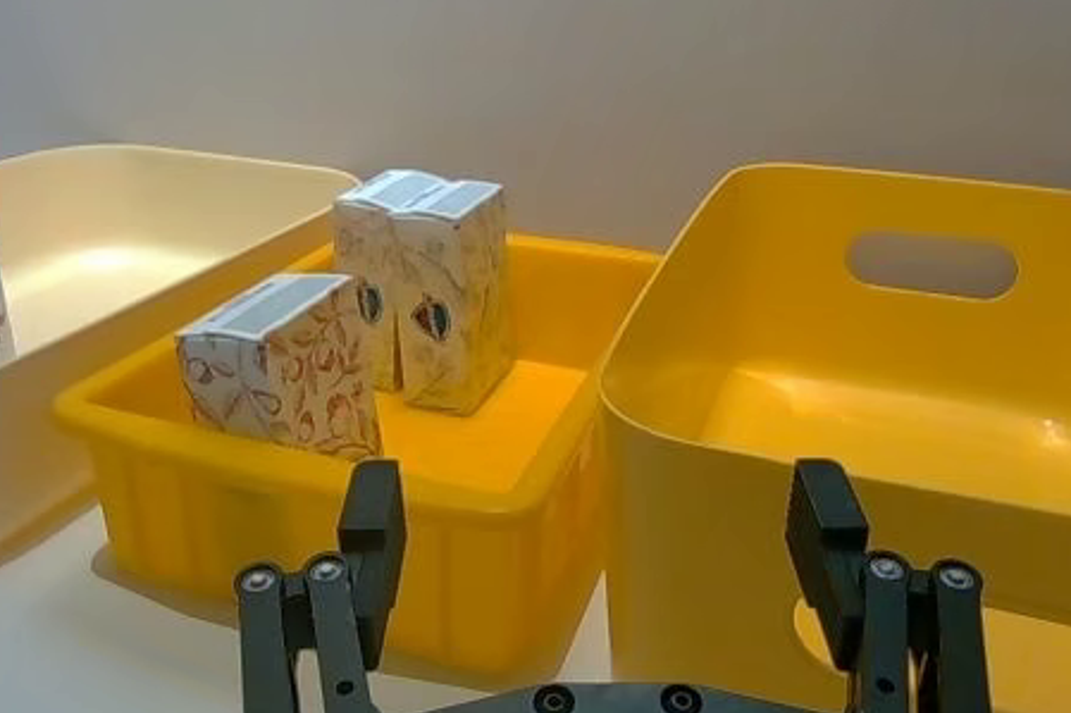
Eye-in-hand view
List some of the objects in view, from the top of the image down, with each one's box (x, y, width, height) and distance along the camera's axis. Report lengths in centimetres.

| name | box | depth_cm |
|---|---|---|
| small patterned box | [334, 169, 110, 222] | 45.1 |
| small patterned box | [391, 181, 122, 232] | 43.5 |
| large yellow plastic bin | [55, 236, 603, 441] | 27.7 |
| small patterned box | [177, 274, 205, 186] | 30.8 |

